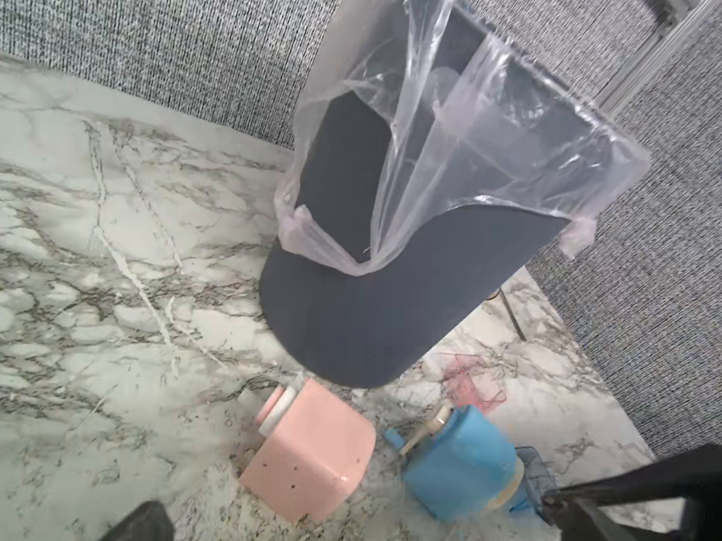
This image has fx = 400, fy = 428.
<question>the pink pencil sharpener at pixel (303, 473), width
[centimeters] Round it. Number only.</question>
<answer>7</answer>
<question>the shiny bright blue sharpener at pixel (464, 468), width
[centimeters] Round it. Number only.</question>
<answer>9</answer>
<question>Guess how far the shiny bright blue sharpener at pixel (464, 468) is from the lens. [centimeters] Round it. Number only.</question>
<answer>31</answer>
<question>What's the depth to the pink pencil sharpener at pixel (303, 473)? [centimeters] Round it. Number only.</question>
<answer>24</answer>
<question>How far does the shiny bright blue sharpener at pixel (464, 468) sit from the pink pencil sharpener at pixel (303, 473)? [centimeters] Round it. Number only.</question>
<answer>14</answer>
